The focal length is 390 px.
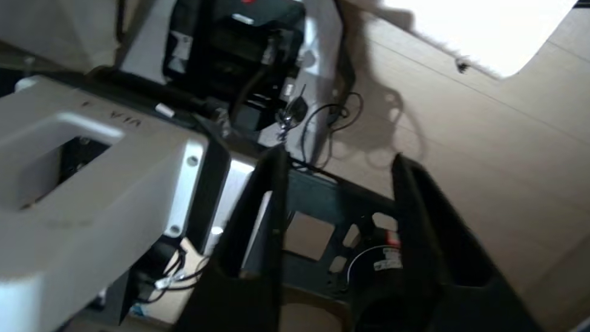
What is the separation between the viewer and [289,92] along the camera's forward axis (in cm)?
102.3

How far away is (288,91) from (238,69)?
13.9 cm

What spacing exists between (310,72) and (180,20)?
13.40 inches

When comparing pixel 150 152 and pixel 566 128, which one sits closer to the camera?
pixel 150 152

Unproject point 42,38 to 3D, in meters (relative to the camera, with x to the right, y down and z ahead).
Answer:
(-0.814, -0.412, 1.289)

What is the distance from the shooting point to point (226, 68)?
1011mm

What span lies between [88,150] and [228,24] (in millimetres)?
631

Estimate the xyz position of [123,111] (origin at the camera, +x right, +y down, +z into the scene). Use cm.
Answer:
(-17.8, -5.6, 41.1)

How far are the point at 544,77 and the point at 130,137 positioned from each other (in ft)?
3.737

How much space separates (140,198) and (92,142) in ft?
0.360

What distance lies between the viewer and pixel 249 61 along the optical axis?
0.993 metres

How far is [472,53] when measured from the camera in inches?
15.69

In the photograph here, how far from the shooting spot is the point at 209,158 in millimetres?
422

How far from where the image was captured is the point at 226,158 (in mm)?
410

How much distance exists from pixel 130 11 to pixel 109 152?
0.759 metres

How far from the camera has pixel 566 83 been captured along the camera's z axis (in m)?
1.076

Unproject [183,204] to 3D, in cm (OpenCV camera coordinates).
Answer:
(-12.5, 4.3, 43.9)

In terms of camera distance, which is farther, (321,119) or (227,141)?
(321,119)

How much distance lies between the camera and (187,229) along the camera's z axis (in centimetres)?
45.8

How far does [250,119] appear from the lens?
43.68 inches

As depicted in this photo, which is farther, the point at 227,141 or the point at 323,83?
the point at 323,83
